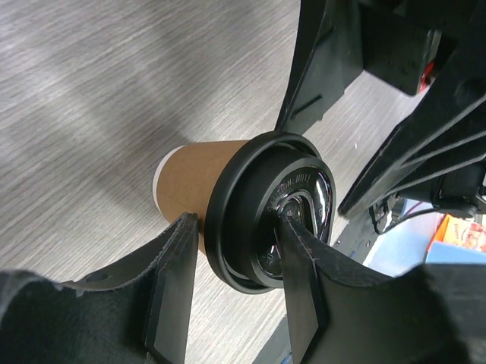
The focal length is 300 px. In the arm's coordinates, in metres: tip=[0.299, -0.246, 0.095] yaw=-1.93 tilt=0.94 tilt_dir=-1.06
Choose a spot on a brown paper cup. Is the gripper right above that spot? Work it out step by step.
Brown paper cup: at (187, 174)
Going straight down, the gripper lands at: (237, 220)
Error right in the image ≈ -0.007 m
Error up in the image ≈ 0.020 m
Image right, in the arm's axes = (cos(yaw), sin(yaw)) = (cos(-1.93), sin(-1.93)) = (-0.352, -0.936)
Image up, in the arm's axes = (-sin(yaw), cos(yaw)) = (0.936, -0.352)
Move = error right · image right + error up · image up = -0.007 · (-0.352, -0.936) + 0.020 · (0.936, -0.352) = (0.021, 0.000) m
New position = tip + move = (0.299, -0.246) + (0.021, 0.000) = (0.320, -0.246) m
Length of the move = √(0.021² + 0.000²) = 0.021 m
Lined up (within 0.02 m)? 0.021 ≥ 0.02, so no
